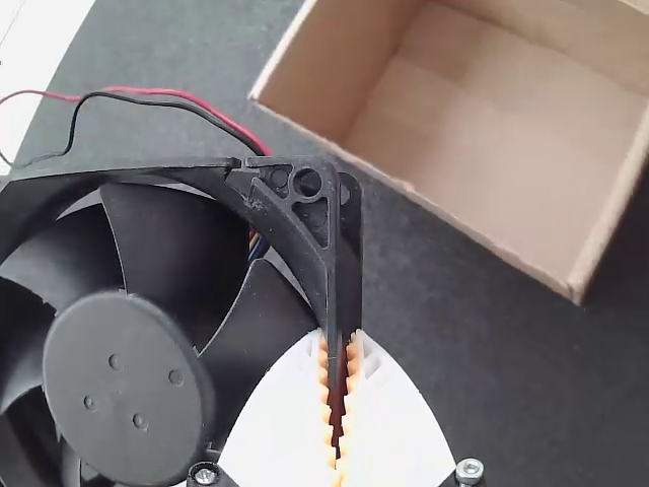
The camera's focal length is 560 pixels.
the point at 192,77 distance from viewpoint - 41.9 cm.
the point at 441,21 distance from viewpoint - 33.0 cm.
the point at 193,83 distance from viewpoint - 41.7 cm.
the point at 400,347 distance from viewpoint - 31.3 cm.
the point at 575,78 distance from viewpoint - 28.7 cm.
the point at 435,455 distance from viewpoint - 10.7 cm.
